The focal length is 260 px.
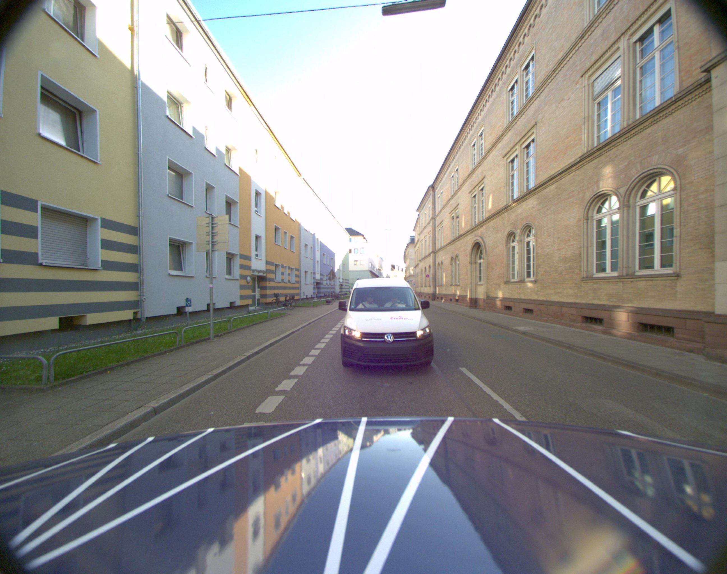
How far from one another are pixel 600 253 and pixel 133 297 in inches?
589

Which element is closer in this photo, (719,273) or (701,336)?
(719,273)

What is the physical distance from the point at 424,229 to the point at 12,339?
3658 cm

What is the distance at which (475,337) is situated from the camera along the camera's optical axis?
8789mm

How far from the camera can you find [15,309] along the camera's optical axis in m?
5.10

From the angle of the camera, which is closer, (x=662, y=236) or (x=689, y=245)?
(x=689, y=245)

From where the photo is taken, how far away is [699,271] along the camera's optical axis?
5.61 m

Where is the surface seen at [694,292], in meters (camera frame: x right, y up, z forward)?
(7.34, -0.06, 5.69)

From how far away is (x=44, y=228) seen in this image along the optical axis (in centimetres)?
576

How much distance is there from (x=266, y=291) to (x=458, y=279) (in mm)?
16318

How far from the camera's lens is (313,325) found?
11564 millimetres

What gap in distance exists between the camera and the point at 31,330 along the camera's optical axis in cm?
533

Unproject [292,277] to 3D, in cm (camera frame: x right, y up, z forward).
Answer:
(-644, 112, 2281)

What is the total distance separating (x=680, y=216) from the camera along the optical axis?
5912 mm

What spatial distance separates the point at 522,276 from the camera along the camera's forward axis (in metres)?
12.6

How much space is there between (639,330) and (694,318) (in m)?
1.23

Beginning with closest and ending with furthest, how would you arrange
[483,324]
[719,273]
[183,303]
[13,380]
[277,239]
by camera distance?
[13,380], [719,273], [183,303], [483,324], [277,239]

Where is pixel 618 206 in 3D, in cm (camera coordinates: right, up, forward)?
(759, 250, 763)

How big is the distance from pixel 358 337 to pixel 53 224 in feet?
25.2

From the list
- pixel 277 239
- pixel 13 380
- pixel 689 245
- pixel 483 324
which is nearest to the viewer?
pixel 13 380

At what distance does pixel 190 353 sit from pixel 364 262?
61.0 meters

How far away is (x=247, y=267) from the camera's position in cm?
1436
